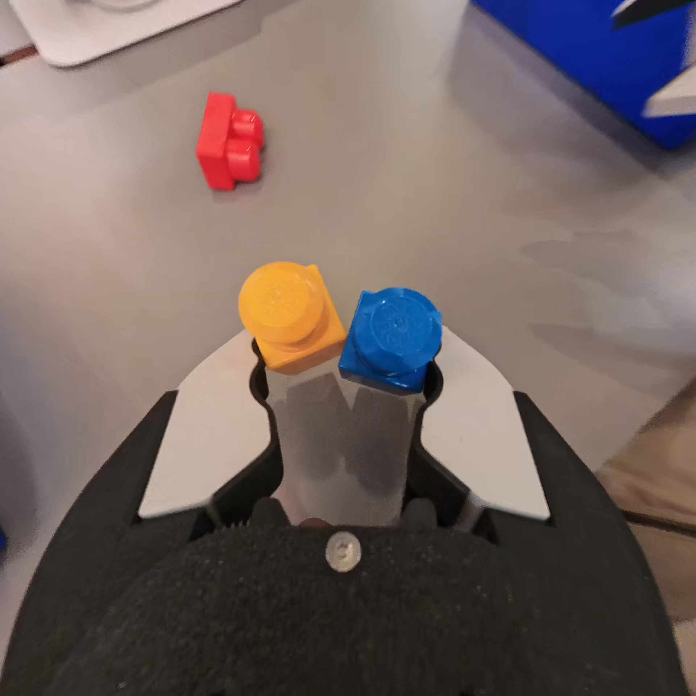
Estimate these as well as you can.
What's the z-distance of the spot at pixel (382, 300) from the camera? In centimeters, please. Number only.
8.9
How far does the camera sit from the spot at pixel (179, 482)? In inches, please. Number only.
2.5
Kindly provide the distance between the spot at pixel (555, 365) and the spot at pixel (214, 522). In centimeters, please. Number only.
21.1
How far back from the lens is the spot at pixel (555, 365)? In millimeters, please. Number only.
192
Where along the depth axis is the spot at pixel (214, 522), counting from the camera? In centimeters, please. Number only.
6.2
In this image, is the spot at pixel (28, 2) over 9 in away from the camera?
yes
